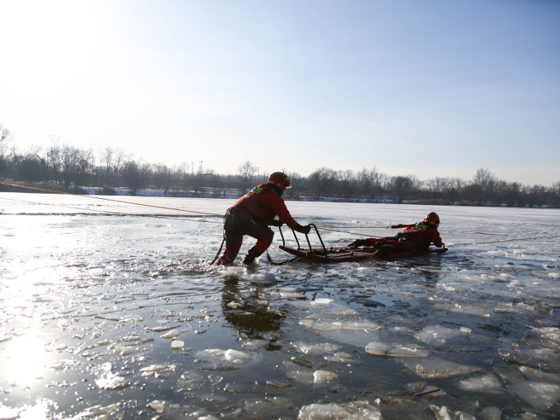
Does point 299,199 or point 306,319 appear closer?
point 306,319

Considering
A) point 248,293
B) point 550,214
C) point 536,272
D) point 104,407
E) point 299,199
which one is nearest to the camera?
point 104,407

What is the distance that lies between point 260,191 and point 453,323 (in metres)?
3.58

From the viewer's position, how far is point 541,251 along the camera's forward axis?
9902 millimetres

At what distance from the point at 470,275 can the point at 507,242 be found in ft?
20.8

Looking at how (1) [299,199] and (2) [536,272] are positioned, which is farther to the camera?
(1) [299,199]

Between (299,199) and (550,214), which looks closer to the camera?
(550,214)

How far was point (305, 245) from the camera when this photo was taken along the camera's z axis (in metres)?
9.90

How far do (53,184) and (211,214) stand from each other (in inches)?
2493

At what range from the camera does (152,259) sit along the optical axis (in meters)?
6.77

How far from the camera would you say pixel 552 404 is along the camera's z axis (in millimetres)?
2344

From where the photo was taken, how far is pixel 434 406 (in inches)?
89.5

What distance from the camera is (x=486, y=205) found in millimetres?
80009

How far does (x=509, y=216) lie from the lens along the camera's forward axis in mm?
31201

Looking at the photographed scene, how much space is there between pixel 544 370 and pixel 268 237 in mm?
4174

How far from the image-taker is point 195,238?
33.2ft

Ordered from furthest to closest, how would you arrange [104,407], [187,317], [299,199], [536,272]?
[299,199], [536,272], [187,317], [104,407]

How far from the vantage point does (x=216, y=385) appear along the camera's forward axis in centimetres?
245

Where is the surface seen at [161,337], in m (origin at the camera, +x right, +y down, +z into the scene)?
(-0.91, 0.98, 3.20)

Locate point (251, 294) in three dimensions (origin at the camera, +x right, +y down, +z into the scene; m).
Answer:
(-0.31, 0.94, 4.64)

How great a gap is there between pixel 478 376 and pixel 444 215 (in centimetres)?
2789

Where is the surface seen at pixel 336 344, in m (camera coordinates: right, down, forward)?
(0.44, 1.03, 3.21)

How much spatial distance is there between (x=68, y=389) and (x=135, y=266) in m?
3.85
